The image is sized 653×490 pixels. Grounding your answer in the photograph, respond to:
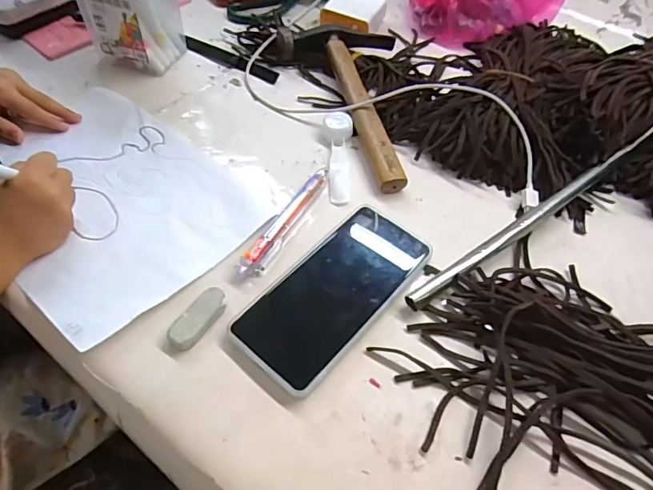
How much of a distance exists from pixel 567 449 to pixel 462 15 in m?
0.488

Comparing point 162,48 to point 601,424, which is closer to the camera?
point 601,424

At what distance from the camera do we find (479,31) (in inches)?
22.67

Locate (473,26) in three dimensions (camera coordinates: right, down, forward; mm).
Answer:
(180, -268, 572)

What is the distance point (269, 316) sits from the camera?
34.4 centimetres

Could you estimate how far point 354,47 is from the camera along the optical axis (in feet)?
1.819

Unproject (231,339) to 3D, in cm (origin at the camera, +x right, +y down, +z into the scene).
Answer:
(-6.7, 6.7, 33.3)

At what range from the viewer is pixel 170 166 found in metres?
0.439

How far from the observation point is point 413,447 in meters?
0.300

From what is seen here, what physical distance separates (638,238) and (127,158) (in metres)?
0.467

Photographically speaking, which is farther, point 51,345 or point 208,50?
point 208,50

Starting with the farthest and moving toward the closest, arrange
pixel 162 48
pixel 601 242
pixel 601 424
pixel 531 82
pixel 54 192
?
pixel 162 48 > pixel 531 82 > pixel 601 242 > pixel 54 192 > pixel 601 424

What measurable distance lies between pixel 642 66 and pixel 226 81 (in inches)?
16.44

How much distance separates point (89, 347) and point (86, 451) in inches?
9.19

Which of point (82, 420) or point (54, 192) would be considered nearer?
point (54, 192)

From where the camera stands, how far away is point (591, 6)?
619mm

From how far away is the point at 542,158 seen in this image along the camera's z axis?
0.430 m

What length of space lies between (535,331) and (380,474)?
0.150 m

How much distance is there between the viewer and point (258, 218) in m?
0.407

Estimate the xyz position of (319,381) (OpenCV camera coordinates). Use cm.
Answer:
(-0.5, 9.3, 32.0)

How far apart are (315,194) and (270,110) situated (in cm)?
13.3

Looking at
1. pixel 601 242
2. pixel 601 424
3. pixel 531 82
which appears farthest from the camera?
pixel 531 82

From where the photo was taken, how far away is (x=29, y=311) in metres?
0.344
